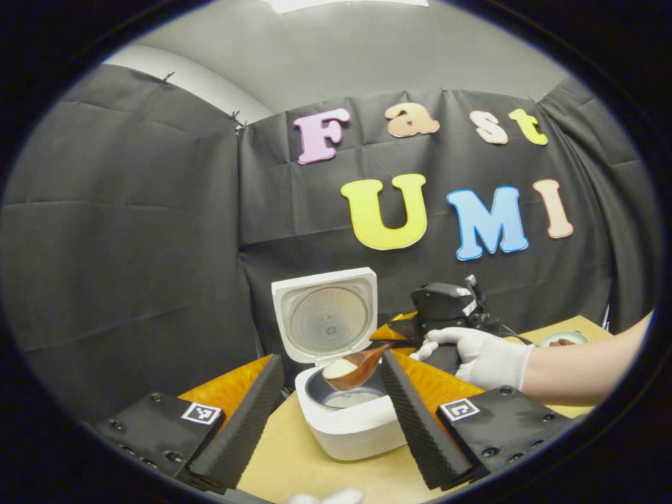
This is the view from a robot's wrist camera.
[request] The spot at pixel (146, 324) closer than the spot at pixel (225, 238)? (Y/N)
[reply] Y
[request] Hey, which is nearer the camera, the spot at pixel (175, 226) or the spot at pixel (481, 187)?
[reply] The spot at pixel (175, 226)
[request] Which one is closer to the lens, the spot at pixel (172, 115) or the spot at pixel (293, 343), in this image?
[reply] The spot at pixel (293, 343)
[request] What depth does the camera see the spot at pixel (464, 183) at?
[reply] 83.0cm
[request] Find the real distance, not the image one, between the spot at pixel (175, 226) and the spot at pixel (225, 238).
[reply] 26.5cm
